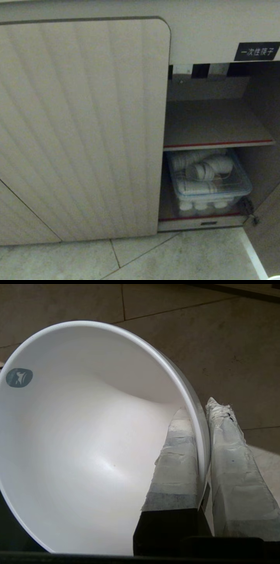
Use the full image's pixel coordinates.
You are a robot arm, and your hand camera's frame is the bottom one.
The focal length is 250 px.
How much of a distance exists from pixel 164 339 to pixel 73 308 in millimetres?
313

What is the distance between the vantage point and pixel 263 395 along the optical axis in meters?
0.580

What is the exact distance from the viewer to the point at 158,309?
0.689 m

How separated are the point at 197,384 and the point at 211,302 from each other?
21.5 cm

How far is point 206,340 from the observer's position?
2.087ft

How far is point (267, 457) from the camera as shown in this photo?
578mm

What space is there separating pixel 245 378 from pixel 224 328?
0.469 ft

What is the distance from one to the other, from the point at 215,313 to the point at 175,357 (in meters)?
0.151

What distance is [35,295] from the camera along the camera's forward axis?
854mm

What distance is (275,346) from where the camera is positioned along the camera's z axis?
0.567 meters

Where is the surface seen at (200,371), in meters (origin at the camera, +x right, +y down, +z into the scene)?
(0.160, -0.139, 0.643)

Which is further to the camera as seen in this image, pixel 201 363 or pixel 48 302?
pixel 48 302

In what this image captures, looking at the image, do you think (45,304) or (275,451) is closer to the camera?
(275,451)

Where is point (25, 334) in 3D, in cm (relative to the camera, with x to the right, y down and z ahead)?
(-36.0, -28.7, 86.9)

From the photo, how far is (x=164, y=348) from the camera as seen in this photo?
68.1cm

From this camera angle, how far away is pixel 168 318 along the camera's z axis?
2.221 ft

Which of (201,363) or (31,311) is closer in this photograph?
(201,363)
